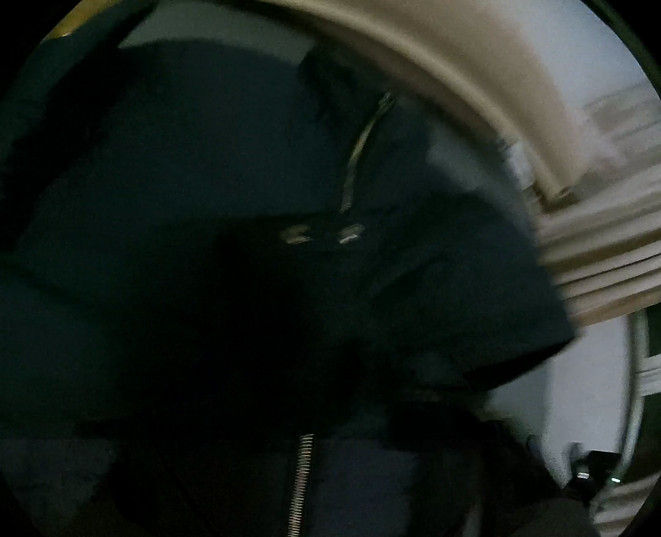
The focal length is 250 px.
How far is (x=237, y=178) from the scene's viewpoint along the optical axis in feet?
0.478

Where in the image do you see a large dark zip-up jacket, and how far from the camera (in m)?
[207,207], 0.133 m

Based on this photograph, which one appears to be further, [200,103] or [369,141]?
[369,141]

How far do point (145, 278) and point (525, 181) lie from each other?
3.893ft

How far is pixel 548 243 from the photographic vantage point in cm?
101.0

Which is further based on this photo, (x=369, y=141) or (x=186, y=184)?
(x=369, y=141)

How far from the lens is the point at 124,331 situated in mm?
97

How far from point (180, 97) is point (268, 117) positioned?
7.5 centimetres

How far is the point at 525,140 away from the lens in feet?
1.119

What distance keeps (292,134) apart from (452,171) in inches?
11.41

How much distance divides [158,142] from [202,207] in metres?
0.061

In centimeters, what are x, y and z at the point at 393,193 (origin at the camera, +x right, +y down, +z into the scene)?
(5.9, -8.7, 22.5)

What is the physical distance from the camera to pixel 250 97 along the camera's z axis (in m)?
0.158

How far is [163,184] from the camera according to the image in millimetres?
118

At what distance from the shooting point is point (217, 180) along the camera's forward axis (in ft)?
0.454

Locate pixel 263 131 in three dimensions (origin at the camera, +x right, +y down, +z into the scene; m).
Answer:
(-0.051, -0.116, 0.161)

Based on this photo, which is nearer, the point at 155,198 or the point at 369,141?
the point at 155,198

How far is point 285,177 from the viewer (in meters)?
0.167
